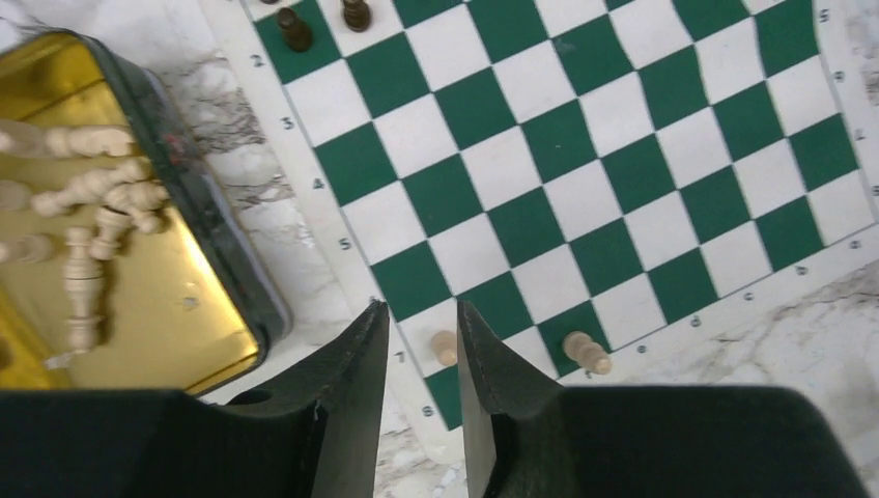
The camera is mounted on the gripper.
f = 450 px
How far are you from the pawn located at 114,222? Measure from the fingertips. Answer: 18.7cm
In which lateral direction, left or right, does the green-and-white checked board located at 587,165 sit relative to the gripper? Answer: Right
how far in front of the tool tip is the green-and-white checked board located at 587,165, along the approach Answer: 12.5cm
